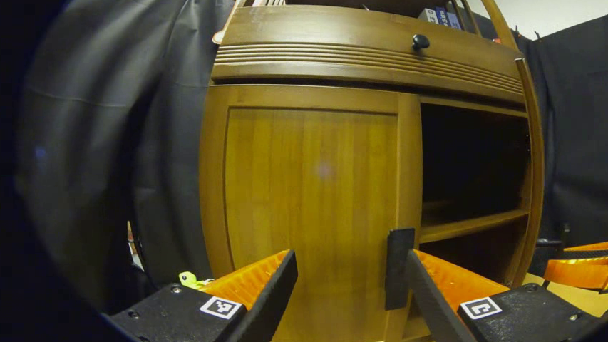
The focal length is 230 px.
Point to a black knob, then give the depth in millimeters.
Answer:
(420, 41), 231 millimeters

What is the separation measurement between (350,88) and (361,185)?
0.131m

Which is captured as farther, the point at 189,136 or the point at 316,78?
the point at 189,136

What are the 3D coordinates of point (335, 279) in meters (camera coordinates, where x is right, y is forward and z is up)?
(0.032, 0.259, -0.158)

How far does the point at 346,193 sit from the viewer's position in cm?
25.6

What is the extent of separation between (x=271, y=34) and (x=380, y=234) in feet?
1.074

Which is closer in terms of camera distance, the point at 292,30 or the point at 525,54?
the point at 292,30

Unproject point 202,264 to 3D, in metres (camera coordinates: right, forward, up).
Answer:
(-0.337, 0.624, -0.339)

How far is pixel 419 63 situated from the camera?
246 mm

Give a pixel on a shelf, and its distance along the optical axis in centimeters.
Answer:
(472, 225), 26.7 centimeters

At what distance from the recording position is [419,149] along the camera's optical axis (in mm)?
253

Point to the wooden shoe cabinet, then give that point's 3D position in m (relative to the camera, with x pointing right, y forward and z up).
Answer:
(368, 68), at (0.076, 0.248, 0.146)

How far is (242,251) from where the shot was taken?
10.07 inches

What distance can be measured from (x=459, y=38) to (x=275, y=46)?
0.295 meters

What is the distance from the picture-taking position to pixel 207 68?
643 mm

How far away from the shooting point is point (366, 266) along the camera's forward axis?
25.8cm

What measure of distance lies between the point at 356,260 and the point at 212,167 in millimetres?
210

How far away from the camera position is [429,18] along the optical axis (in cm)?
45.2

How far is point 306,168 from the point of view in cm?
25.5
